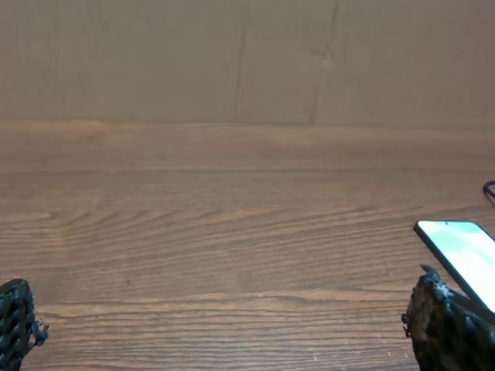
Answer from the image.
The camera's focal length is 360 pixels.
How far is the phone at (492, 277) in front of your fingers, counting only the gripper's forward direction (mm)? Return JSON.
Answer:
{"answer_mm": 191}
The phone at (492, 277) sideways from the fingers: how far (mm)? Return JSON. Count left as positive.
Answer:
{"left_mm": -269}
